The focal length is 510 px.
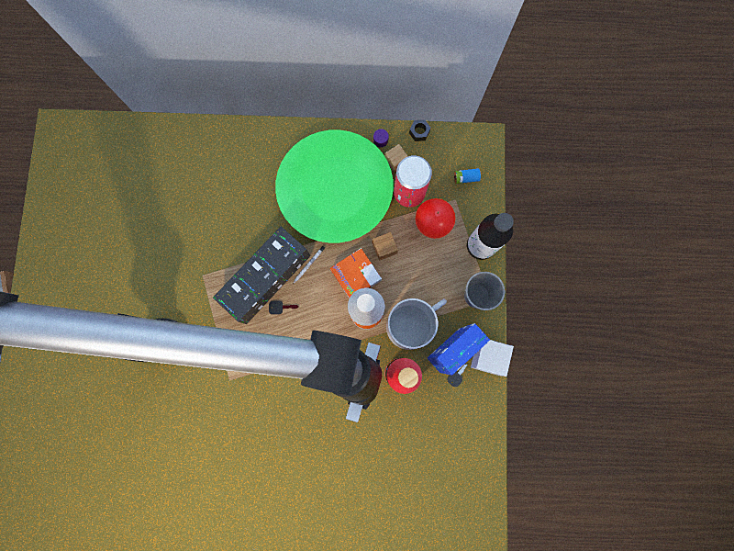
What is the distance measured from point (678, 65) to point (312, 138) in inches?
63.30

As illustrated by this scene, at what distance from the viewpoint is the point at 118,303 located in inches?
40.93

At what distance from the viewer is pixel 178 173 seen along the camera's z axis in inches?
42.66

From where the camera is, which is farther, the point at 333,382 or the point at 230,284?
the point at 230,284

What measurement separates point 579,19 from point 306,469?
189.2 cm

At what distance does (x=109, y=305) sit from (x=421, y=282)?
25.02 inches

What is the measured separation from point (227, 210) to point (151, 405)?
41.7cm

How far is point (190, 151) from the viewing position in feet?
3.581

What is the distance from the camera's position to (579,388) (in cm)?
172.3

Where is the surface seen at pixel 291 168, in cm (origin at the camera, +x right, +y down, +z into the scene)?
(-15.8, -22.3, 106.8)

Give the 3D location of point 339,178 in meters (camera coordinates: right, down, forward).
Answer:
(-0.059, -0.203, 1.075)

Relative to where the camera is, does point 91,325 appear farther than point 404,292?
No

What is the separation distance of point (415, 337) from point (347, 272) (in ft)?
0.614

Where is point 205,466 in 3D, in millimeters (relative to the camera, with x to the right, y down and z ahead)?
(-313, 369, 987)

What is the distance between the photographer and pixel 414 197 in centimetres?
100.2

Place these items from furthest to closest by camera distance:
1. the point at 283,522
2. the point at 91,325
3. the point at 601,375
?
the point at 601,375 → the point at 283,522 → the point at 91,325

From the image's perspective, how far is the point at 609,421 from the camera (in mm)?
1705

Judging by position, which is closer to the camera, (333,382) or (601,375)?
(333,382)

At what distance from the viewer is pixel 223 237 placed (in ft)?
3.479

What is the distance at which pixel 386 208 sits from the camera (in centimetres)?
104.3

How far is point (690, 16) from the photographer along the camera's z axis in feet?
6.374

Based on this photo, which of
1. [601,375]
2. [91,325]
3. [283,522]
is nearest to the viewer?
[91,325]

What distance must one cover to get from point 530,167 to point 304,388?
1264mm
